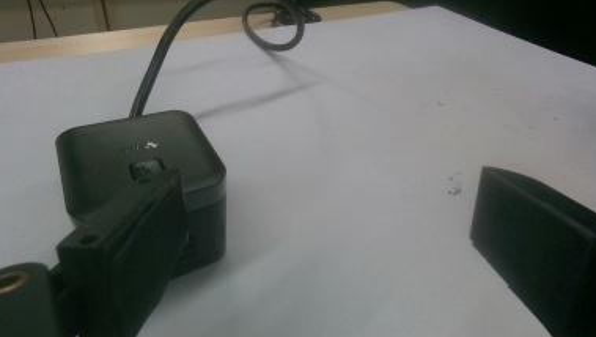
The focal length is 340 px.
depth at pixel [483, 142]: 11.8 inches
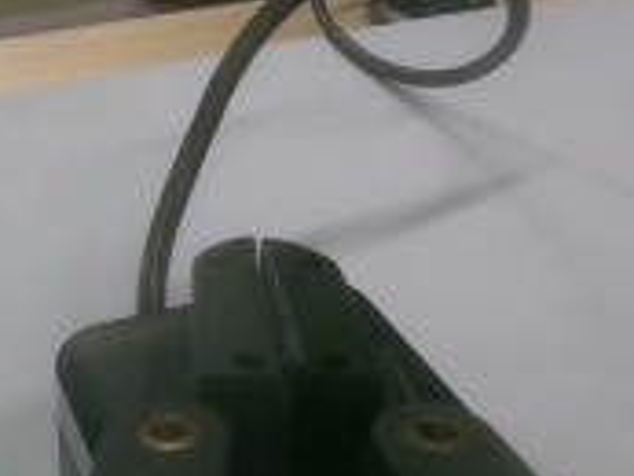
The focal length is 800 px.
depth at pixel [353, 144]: 12.6 inches
